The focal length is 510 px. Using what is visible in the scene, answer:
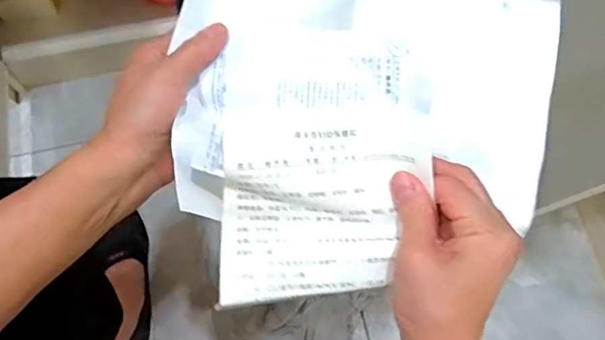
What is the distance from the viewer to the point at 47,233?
31.2 cm

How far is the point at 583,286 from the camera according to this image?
848 millimetres

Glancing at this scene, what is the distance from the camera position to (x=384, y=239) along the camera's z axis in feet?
1.093

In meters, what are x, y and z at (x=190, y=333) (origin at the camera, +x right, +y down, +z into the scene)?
(-0.173, 0.251, 0.796)

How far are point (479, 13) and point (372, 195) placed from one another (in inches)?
6.57

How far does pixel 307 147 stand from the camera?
31.6 cm

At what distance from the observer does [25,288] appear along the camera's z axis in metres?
0.315

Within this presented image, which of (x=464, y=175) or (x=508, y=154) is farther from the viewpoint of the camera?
(x=508, y=154)

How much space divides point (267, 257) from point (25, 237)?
0.483 ft

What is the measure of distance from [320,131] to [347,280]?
0.094 m

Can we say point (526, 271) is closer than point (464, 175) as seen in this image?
No

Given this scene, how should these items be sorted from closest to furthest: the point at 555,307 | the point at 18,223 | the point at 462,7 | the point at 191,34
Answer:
the point at 18,223
the point at 191,34
the point at 462,7
the point at 555,307

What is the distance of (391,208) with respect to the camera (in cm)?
33.7

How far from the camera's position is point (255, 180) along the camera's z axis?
30.7 centimetres

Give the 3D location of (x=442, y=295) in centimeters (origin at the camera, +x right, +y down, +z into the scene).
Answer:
(7.7, 6.9, 29.1)

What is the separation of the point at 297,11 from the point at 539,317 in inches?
27.00

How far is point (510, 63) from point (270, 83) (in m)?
0.178

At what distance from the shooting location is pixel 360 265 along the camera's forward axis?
12.82 inches

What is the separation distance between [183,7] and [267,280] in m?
0.192

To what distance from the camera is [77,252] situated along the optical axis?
33.2cm

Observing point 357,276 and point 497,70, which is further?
point 497,70

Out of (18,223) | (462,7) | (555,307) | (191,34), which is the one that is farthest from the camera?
(555,307)

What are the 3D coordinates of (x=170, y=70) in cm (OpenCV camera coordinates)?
(-8.5, -6.4, 32.7)
